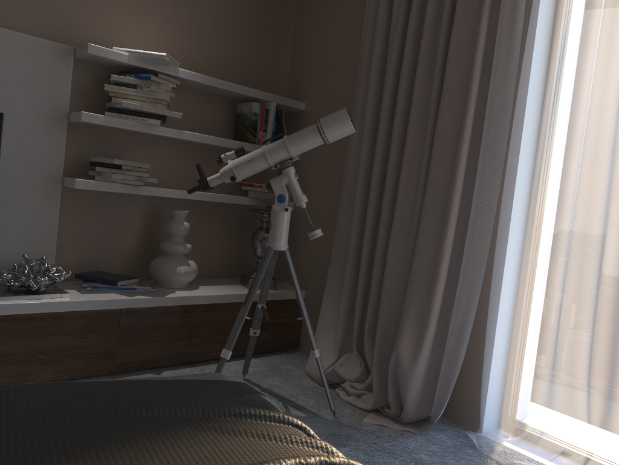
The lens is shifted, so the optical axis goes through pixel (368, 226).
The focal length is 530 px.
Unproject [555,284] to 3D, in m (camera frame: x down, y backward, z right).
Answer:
(0.24, -2.23, 0.79)

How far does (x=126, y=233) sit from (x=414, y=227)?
5.43 ft

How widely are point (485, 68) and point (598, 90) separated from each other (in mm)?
552

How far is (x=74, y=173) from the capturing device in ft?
9.13

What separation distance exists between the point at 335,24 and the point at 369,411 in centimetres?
229

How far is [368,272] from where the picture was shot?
279 centimetres

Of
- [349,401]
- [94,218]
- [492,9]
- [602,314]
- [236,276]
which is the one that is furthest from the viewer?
[236,276]

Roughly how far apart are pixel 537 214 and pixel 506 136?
0.37m

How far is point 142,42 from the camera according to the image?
9.67ft

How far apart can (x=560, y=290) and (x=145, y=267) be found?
7.49 ft

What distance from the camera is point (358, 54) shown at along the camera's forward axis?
10.4 feet

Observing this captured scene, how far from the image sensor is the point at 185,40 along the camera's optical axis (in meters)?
3.12

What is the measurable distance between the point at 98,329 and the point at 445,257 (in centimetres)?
167

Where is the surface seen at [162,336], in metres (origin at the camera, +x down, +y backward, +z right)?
(0.57, -2.76, -1.06)

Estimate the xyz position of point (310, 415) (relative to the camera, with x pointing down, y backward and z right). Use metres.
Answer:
(0.86, -2.44, -0.26)

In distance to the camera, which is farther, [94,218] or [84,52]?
[94,218]

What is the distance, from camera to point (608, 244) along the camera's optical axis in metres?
1.99

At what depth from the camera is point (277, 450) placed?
822 mm

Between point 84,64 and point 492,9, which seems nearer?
point 492,9

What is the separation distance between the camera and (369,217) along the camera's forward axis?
9.09 ft

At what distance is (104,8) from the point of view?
9.16 ft

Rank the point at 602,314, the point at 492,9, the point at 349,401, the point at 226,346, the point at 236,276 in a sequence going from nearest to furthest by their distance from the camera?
the point at 602,314 < the point at 226,346 < the point at 492,9 < the point at 349,401 < the point at 236,276

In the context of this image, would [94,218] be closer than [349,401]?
No
